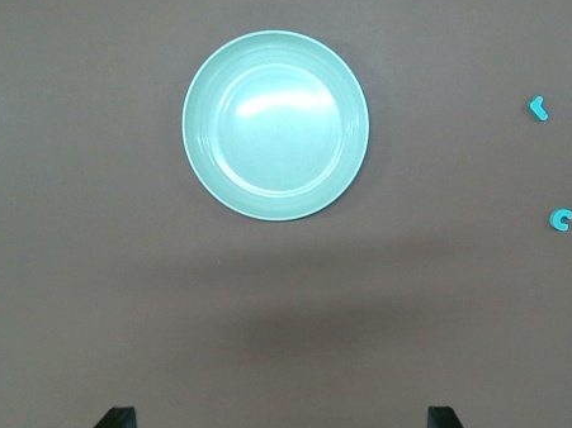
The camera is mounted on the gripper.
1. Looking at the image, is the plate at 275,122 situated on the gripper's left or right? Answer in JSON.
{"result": "left"}
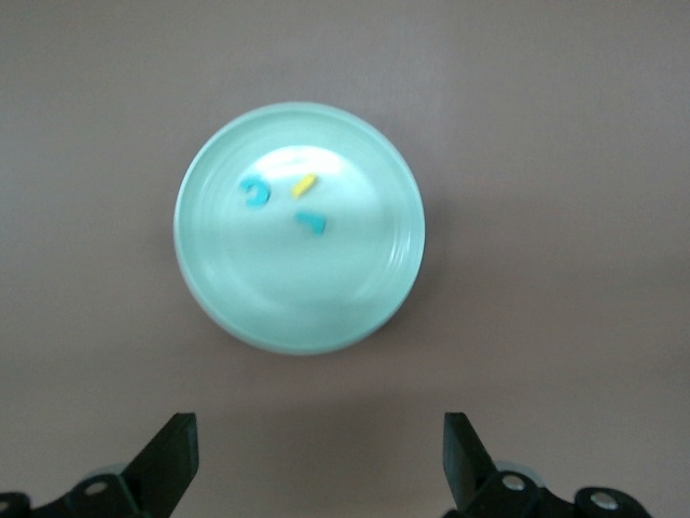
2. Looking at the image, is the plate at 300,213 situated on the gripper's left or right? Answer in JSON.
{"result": "left"}
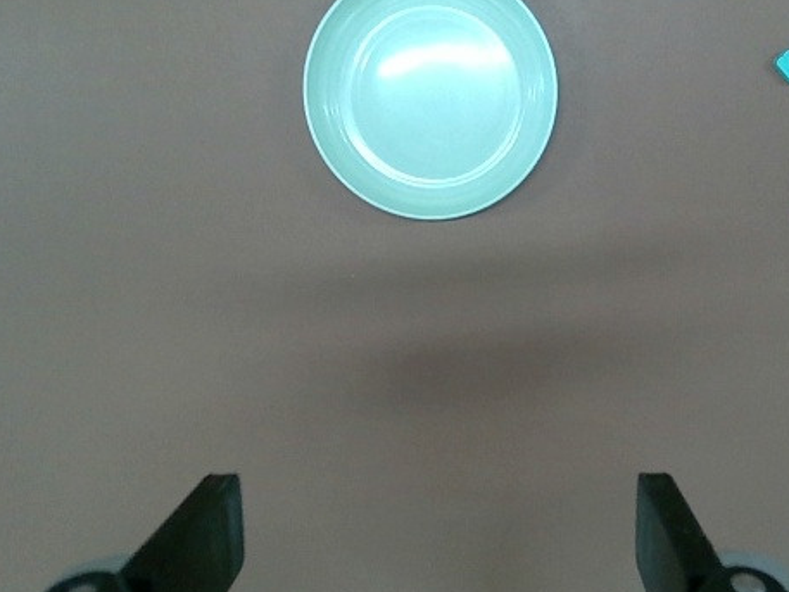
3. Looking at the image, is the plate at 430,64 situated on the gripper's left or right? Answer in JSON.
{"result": "left"}
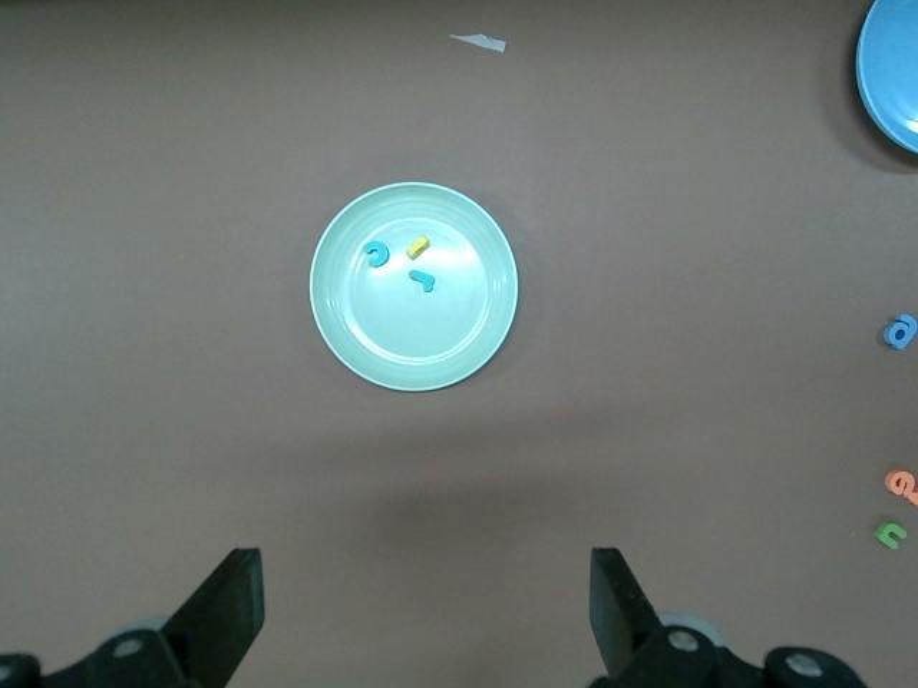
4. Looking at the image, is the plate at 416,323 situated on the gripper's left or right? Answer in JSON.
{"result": "left"}
